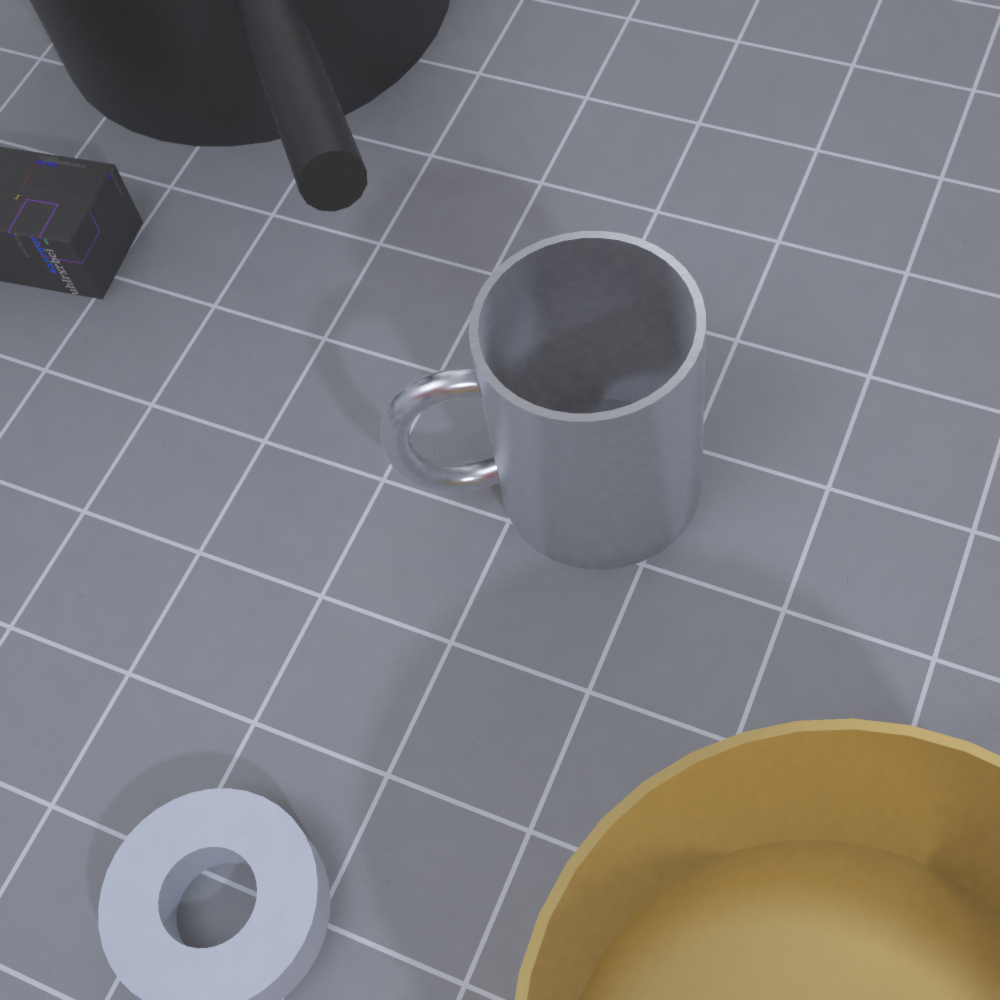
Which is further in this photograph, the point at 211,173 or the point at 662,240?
the point at 211,173

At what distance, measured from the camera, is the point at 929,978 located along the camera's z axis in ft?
1.390

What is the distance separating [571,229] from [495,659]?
0.647ft

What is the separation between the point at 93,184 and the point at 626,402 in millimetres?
240

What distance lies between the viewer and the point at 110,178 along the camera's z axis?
586mm

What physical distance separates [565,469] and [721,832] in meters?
0.123

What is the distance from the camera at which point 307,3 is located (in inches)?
22.86

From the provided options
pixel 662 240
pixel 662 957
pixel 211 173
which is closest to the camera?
pixel 662 957

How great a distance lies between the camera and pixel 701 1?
651mm

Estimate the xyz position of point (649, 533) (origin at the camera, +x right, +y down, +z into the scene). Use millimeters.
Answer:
(52, 12, 494)

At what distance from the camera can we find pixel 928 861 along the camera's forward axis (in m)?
0.437

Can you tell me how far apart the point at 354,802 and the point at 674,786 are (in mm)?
140

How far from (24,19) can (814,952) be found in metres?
0.569

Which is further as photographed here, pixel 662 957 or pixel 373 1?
pixel 373 1

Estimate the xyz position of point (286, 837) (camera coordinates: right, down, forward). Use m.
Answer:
(-0.069, 0.109, 0.452)

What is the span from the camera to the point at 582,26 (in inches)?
25.64

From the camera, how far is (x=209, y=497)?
544 mm

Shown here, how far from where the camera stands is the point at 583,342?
1.673 ft

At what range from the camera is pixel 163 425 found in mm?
563

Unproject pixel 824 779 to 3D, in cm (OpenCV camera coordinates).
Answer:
(9.3, 8.0, 40.2)

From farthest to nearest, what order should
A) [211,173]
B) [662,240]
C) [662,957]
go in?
[211,173] → [662,240] → [662,957]

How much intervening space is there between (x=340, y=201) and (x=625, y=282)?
10.1cm
